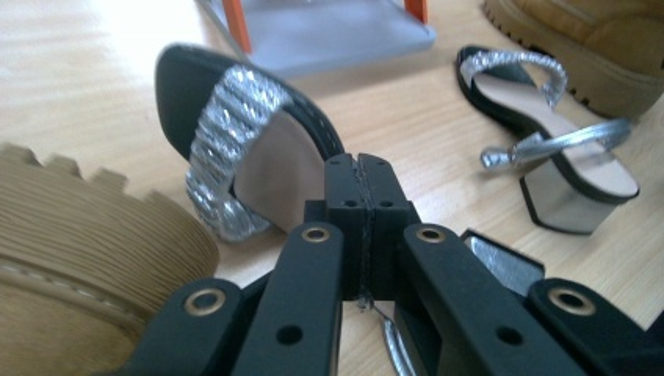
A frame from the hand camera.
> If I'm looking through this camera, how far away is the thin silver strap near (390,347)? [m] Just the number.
0.190
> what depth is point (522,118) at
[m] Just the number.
0.311
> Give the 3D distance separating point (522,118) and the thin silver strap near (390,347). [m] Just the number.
0.242
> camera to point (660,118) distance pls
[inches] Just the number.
16.1
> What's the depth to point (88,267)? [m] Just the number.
0.113
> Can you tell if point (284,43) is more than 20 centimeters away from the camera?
yes
